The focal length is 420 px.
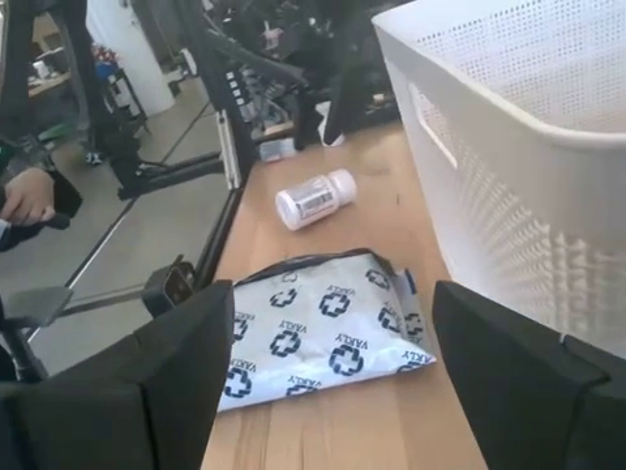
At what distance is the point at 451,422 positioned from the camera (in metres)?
0.27

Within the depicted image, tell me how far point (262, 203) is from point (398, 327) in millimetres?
386

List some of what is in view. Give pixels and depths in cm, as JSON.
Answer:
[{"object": "pack", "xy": [313, 340], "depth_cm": 30.8}]

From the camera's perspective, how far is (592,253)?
0.311 ft

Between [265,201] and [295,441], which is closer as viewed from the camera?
[295,441]

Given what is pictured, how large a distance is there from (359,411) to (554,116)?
1.101ft

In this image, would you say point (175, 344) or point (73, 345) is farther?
point (73, 345)

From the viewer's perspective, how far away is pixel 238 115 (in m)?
0.77

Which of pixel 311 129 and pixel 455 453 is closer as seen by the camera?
pixel 455 453

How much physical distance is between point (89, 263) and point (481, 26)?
2696 millimetres

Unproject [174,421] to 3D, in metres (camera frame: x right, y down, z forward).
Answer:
(-0.023, 0.030, 0.067)

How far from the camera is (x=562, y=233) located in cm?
9.9

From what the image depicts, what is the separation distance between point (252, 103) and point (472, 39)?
473 mm

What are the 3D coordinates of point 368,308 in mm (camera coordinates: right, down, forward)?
(41, 55, 313)

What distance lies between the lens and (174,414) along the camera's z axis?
0.07 meters

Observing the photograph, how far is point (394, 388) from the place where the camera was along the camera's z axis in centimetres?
30.0

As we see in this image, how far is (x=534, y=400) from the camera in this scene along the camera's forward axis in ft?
0.23

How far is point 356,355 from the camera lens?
11.59 inches
